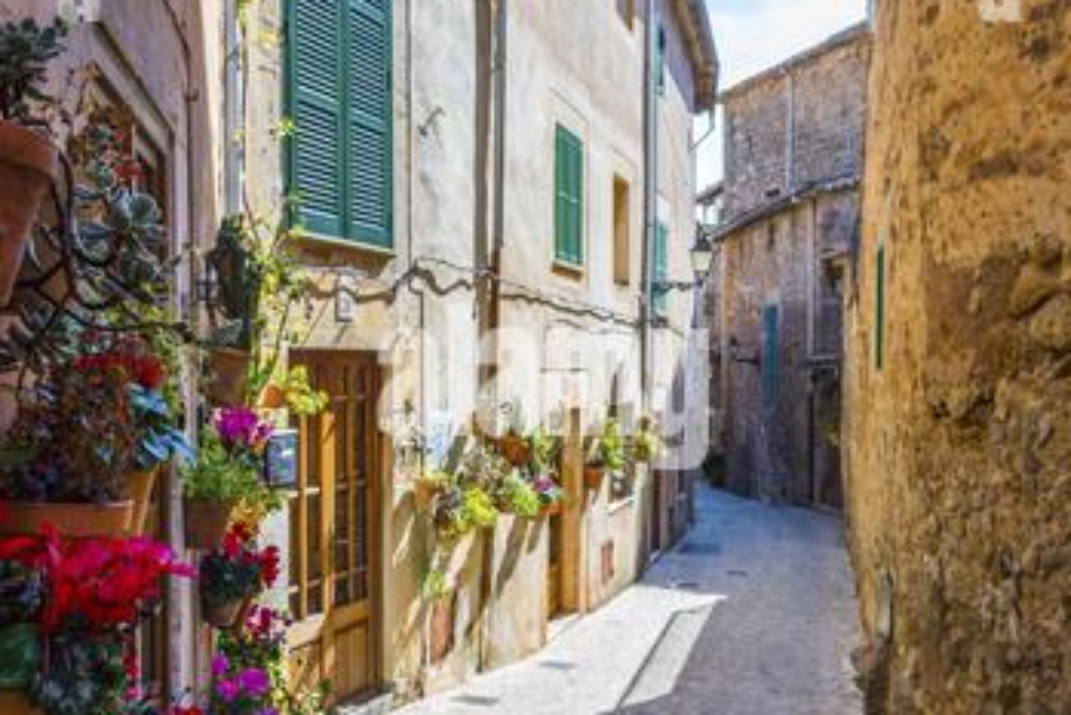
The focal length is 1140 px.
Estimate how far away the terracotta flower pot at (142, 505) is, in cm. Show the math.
Edge pixels: (147, 468), (135, 535)
Actual size ≈ 15.5 cm
Size in the image = sqrt((147 - 135)^2 + (535 - 468)^2) = 68 px
Depth = focal length * actual size / size in the image = 1140 * 15.5 / 68 = 259.9 cm
